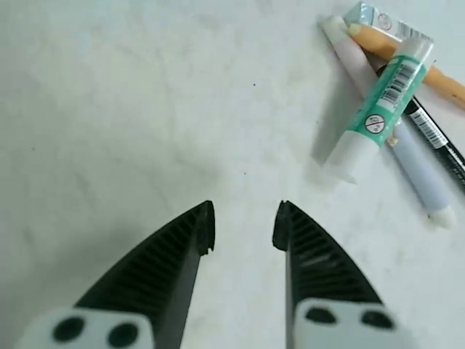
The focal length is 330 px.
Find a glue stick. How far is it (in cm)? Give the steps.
Location: (372, 125)
Edges: (339, 176), (427, 40)
Apparent size = sqrt((427 - 339)^2 + (176 - 40)^2) = 162 px
True size ≈ 8.6 cm
Depth = focal length * true size / apparent size = 330 * 8.6 / 162 = 17.5 cm
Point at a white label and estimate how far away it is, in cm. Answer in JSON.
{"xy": [429, 129], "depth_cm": 20.3}
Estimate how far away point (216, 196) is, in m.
0.156
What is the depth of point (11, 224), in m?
0.126
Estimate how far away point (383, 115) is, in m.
0.167
